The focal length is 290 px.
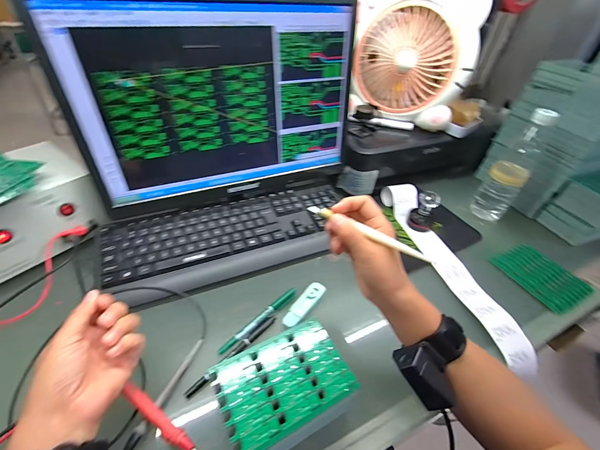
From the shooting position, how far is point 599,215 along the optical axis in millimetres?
537

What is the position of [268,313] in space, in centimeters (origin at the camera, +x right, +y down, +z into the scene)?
(-4.6, 12.8, 41.6)

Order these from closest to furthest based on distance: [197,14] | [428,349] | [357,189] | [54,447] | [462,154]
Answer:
1. [54,447]
2. [428,349]
3. [197,14]
4. [357,189]
5. [462,154]

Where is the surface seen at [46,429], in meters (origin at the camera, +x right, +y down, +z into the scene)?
(-0.201, 0.162, 0.229)

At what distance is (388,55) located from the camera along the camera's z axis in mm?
581

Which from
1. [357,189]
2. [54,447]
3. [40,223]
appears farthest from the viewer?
[357,189]

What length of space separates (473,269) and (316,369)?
0.428 meters

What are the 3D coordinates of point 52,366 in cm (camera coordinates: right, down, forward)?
(-21.1, 12.1, 24.6)

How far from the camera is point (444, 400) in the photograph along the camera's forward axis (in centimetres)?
28.6

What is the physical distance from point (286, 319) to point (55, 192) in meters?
0.384

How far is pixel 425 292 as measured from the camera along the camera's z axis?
50.7 cm

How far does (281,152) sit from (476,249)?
42.5 cm

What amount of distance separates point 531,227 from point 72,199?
2.837 ft

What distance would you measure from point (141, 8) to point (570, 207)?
786mm

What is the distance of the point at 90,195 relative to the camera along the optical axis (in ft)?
1.509

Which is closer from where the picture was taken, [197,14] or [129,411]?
[129,411]

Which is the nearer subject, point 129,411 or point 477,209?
point 129,411

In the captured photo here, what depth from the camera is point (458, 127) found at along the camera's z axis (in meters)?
0.624

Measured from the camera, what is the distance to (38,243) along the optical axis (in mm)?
439

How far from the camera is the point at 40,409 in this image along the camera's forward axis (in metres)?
0.233

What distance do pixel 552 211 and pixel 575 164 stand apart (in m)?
0.099

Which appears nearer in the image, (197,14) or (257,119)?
(197,14)

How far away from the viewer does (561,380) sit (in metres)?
1.023
